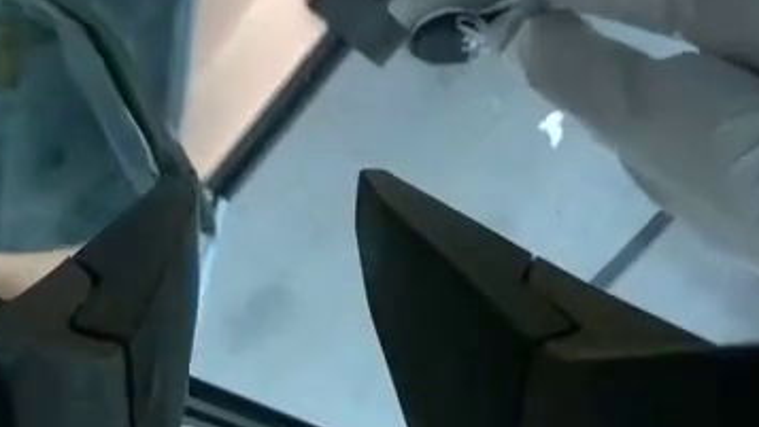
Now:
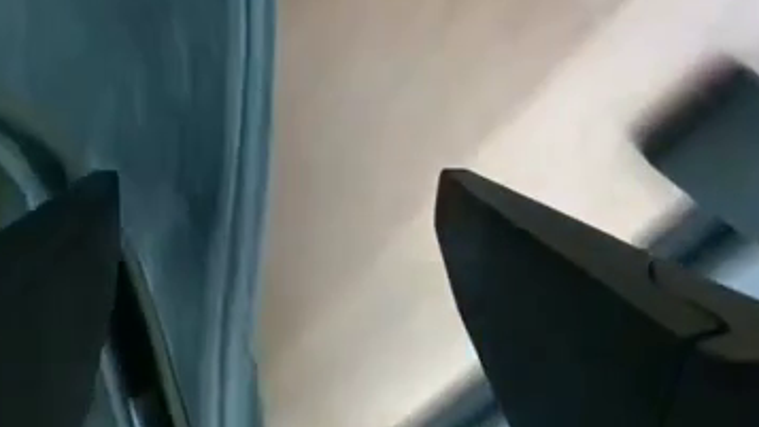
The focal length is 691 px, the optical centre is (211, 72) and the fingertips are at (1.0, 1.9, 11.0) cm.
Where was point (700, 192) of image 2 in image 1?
[330, 21]
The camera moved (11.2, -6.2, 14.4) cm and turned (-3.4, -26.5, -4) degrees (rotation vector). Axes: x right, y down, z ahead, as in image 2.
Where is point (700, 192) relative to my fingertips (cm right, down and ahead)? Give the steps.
Same point in image 1: (330, 21)
Lens distortion: small
Without the rotation = (330, 21) rotated by (3.4, 26.5, 4) degrees = (726, -14)
Disparity in y = -14 - 192 = -206 px
Pixels from centre = -14 - 72 = -86 px
Depth = (focal length * move down - pixels from centre * move ahead) / disparity = (691 * (-6.2) - (-86) * 14.4) / (-206) = (-4284.2 - (-1238.4)) / (-206) = -3045.8 / (-206) = 14.8 cm
Right of the camera = (x - centre x) * depth / focal length = (700 - 211) * 14.8 / 691 = 10.5 cm
Down from the camera = (y - centre y) * depth / focal length = (192 - 72) * 14.8 / 691 = 2.6 cm
From the fingertips = (right, down, depth) - fingertips = (10.5, 2.6, 14.8) - (1.0, 1.9, 11.0) = (9.5, 0.7, 3.8) cm
Would the fingertips close on that exact spot? no
